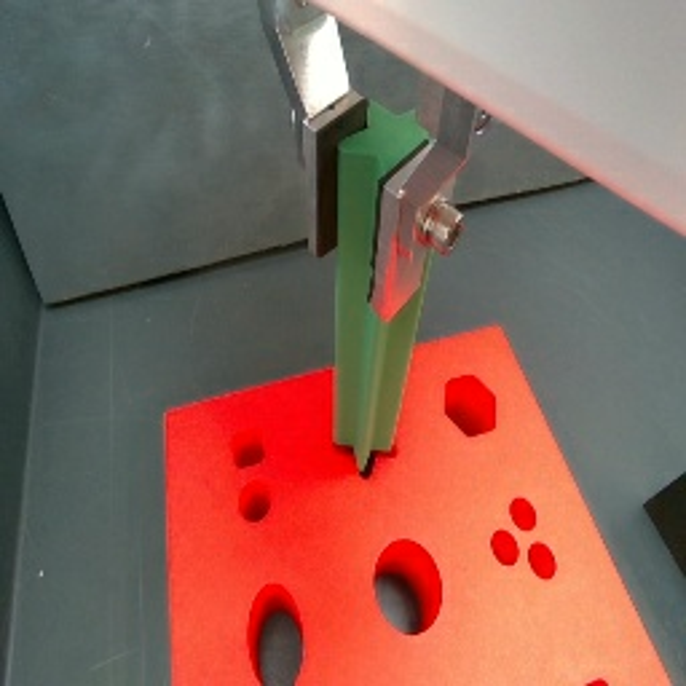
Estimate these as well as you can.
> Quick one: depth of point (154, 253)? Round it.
36 cm
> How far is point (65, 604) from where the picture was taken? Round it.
25 cm
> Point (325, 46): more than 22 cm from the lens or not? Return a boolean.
False
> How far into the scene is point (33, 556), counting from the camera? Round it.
26 cm
